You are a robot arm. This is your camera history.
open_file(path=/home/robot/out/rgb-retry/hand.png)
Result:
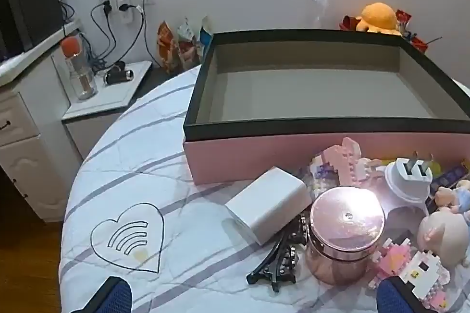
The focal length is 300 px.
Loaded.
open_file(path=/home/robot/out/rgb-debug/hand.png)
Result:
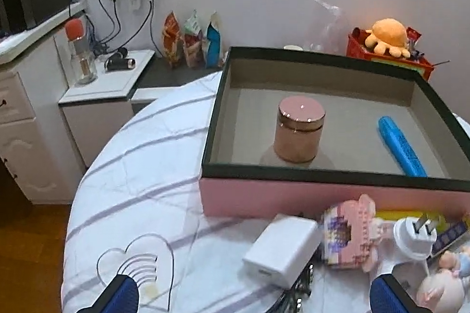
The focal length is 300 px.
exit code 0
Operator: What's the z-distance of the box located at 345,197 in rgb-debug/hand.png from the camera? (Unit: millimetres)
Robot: 233 mm.
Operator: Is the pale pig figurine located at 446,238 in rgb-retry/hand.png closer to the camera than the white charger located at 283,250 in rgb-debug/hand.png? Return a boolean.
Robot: True
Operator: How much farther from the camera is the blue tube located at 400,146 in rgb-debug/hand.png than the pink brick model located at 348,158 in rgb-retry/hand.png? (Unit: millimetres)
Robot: 106 mm.
